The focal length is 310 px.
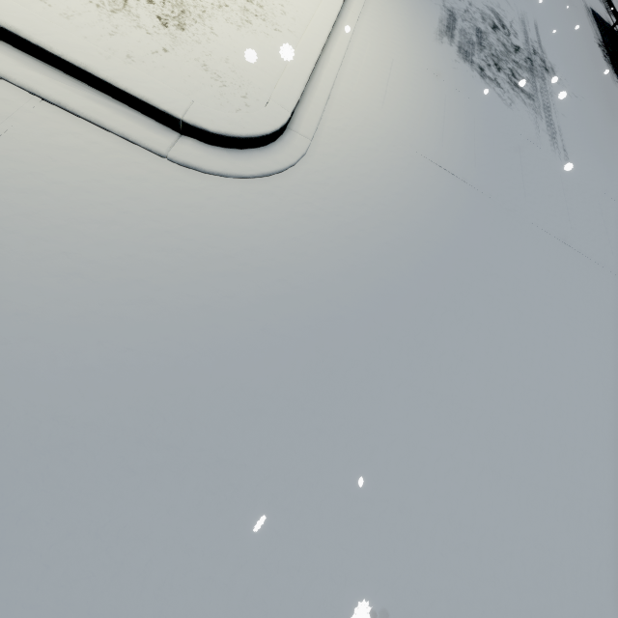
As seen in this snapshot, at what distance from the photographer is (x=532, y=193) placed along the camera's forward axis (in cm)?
676

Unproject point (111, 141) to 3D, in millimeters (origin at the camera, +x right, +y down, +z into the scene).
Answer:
(-2153, -1827, 3369)

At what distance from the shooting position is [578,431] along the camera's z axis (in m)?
4.58

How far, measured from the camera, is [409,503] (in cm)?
319

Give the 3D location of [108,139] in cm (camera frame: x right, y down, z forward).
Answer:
(-218, -185, 337)

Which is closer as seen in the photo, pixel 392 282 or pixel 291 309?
pixel 291 309

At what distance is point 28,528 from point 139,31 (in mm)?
5106

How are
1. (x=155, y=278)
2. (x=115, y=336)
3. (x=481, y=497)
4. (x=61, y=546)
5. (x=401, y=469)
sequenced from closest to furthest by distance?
(x=61, y=546) → (x=115, y=336) → (x=155, y=278) → (x=401, y=469) → (x=481, y=497)

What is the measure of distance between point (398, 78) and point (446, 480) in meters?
7.20

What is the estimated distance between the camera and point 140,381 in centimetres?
266

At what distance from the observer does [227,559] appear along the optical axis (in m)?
2.46

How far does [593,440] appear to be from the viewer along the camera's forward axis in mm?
4629

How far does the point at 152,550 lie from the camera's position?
2305 mm

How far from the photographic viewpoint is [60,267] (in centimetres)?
273

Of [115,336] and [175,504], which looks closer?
[175,504]

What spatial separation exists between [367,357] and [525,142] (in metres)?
7.71

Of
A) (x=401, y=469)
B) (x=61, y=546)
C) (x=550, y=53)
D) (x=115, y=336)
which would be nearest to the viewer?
(x=61, y=546)

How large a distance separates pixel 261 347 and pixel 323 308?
0.90 metres

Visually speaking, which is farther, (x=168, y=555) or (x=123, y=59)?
(x=123, y=59)

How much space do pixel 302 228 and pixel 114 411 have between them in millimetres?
2791

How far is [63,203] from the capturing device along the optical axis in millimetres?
2939

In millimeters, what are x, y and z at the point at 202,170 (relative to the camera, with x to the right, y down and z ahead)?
(-1256, -1632, 3639)

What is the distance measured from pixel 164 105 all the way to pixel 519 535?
20.8 ft
